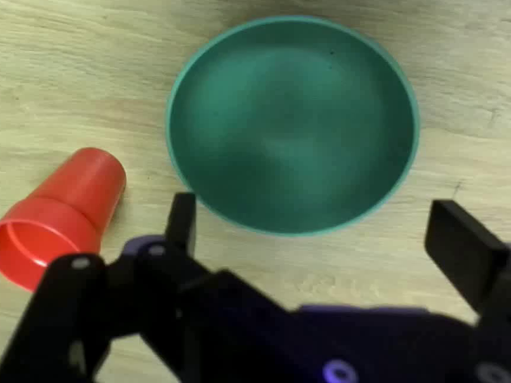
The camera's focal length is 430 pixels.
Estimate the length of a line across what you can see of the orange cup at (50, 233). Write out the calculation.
Physical size ≈ 12.3 cm
Edges: (3, 274), (124, 170)
Apparent size = √((124 − 3)² + (274 − 170)²) = 160 px
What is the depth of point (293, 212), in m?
0.32
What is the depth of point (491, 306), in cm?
8.9
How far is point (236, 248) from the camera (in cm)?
41.6
